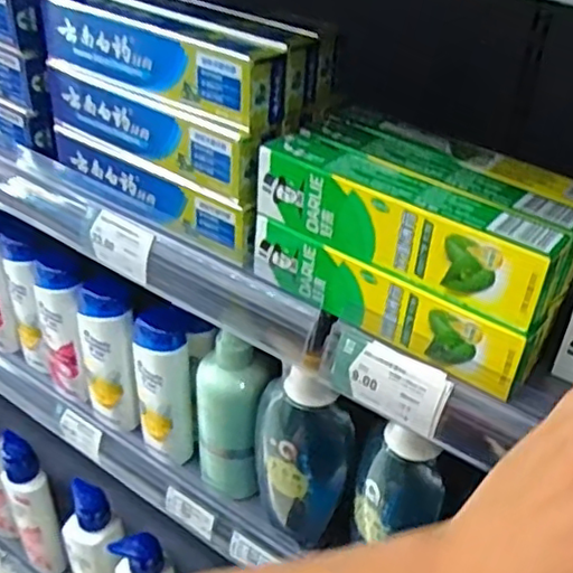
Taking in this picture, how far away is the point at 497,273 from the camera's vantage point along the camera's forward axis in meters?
0.35

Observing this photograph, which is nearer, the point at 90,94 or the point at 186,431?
the point at 90,94

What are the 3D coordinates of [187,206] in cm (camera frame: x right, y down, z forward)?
(-6.5, -5.3, 47.2)

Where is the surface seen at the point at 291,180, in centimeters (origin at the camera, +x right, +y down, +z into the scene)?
(0.4, -6.3, 41.5)

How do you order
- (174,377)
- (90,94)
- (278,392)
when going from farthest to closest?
(174,377) > (278,392) > (90,94)

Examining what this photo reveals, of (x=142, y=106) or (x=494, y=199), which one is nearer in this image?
(x=494, y=199)

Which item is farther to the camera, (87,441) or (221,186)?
(87,441)

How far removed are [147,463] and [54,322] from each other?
164 mm

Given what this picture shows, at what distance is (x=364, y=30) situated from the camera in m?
0.68

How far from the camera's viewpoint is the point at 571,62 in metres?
0.55

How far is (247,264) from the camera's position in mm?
463

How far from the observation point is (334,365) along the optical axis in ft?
1.40

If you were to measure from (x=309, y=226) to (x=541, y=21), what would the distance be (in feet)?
0.94

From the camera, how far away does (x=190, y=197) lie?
0.47 m

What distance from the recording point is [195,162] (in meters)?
0.45

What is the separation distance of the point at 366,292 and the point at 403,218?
0.176 feet

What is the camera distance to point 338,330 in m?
0.43

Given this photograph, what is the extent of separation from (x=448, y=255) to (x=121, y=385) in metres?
0.41

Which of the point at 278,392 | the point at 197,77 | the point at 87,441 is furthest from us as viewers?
the point at 87,441

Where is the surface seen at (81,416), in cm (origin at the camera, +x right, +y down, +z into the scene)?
(-21.1, 13.5, 73.6)

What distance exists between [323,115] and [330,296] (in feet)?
0.44

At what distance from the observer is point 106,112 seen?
48.8 cm

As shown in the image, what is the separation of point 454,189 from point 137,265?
0.788 ft
